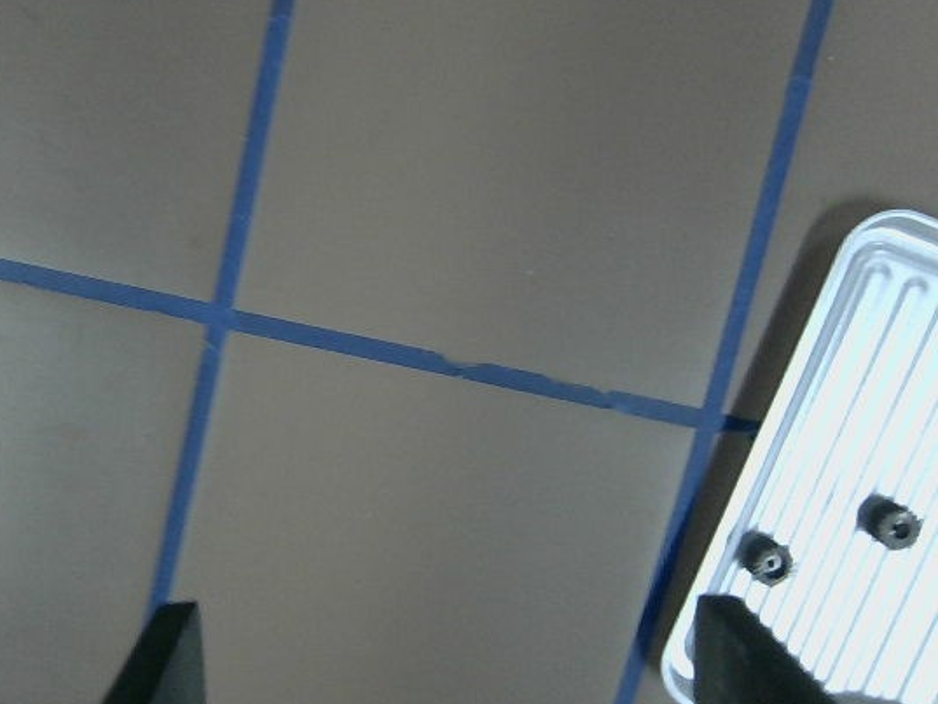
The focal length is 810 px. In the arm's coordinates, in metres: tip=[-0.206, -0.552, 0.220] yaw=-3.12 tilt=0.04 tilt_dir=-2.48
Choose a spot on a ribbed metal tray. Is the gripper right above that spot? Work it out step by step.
Ribbed metal tray: pixel (846, 439)
Going straight down, the gripper lands at: (394, 404)
Error right in the picture ≈ 0.218 m
Error up in the picture ≈ -0.024 m
Picture right, in the arm's axes = (cos(yaw), sin(yaw)) = (cos(-3.12), sin(-3.12)) = (-1.000, -0.022)
Picture up, in the arm's axes = (-sin(yaw), cos(yaw)) = (0.022, -1.000)
Move = error right × picture right + error up × picture up = 0.218 × (-1.000, -0.022) + (-0.024) × (0.022, -1.000) = (-0.219, 0.019) m
Goal = tip + move = (-0.206, -0.552) + (-0.219, 0.019) = (-0.425, -0.533) m
Length of the move = √((-0.219)² + 0.019²) = 0.220 m
Lined up (within 0.02 m)? 0.220 ≥ 0.02, so no
